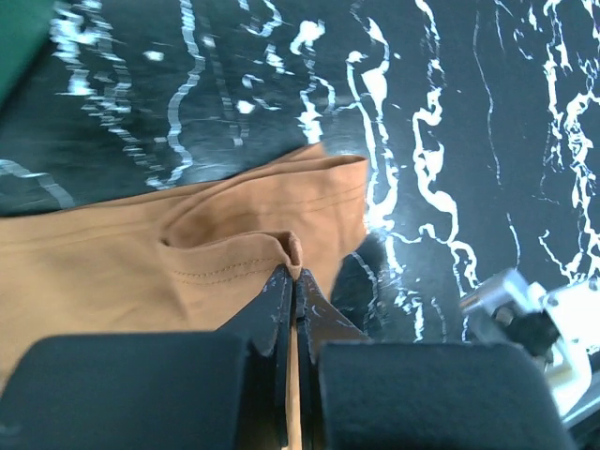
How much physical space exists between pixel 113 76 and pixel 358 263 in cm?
16.3

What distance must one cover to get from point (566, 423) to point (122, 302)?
1.172 feet

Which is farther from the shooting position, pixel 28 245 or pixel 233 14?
pixel 233 14

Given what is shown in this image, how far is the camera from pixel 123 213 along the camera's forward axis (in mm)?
174

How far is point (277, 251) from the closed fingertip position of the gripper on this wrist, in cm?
1.4

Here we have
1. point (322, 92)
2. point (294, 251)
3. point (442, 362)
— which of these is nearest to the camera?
point (442, 362)

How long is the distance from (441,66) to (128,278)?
220 mm

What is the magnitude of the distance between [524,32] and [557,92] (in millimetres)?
51

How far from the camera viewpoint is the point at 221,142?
18.9 centimetres

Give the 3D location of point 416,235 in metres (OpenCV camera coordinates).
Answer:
(0.074, 0.005, 0.236)

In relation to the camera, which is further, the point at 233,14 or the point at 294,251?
the point at 233,14

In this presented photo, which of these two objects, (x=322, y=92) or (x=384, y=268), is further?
(x=384, y=268)

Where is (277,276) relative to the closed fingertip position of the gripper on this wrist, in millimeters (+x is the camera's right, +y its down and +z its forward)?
(-7, -3, -21)

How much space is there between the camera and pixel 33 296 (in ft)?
0.542

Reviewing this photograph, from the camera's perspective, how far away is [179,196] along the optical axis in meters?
0.182

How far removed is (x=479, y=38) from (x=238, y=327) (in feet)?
0.815

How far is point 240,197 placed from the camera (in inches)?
7.28

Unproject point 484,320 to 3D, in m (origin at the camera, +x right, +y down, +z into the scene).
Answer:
(0.074, 0.037, 0.147)

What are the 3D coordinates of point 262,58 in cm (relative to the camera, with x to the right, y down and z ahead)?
(-2.1, -8.9, 19.1)

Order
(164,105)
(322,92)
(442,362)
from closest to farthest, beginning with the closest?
(442,362) < (164,105) < (322,92)

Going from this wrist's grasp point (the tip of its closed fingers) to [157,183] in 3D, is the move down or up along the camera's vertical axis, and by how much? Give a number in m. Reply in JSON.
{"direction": "up", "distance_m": 0.042}

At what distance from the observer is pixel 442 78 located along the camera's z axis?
0.229 meters

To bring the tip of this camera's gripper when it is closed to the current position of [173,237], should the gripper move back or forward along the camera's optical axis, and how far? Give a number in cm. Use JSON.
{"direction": "forward", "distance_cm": 2.8}

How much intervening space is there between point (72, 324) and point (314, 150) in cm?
14.9

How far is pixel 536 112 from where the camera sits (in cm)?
25.9

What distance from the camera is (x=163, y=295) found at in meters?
0.184

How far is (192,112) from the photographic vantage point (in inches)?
7.19
